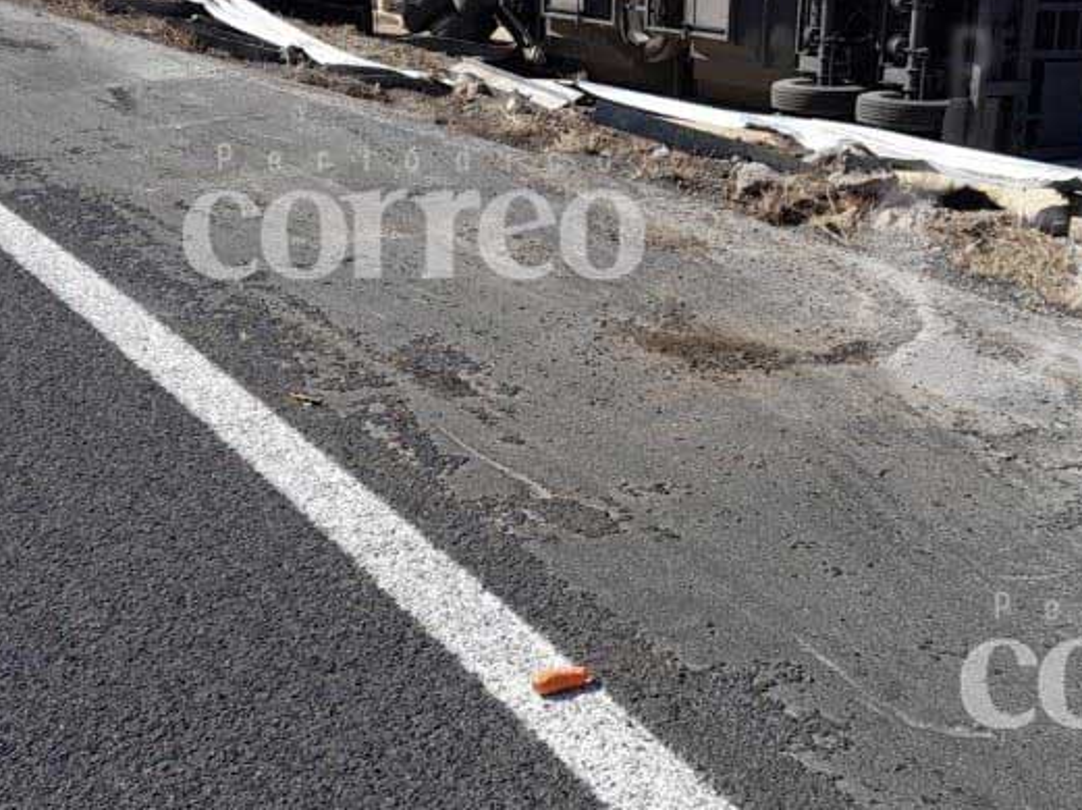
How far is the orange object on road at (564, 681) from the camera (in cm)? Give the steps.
Opposite edges: (531, 686), (596, 676)
True span: about 13.8 cm
Span in pixels = sqrt((596 - 531)^2 + (686 - 676)^2) = 66 px
Focal length: about 1610 px
Distance = focal length * true span / span in pixels = 1610 * 13.8 / 66 = 336.6 cm
